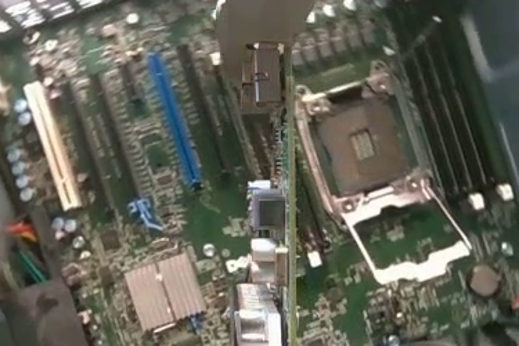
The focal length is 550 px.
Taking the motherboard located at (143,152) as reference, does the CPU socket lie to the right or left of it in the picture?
Right
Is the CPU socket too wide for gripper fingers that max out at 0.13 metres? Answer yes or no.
No
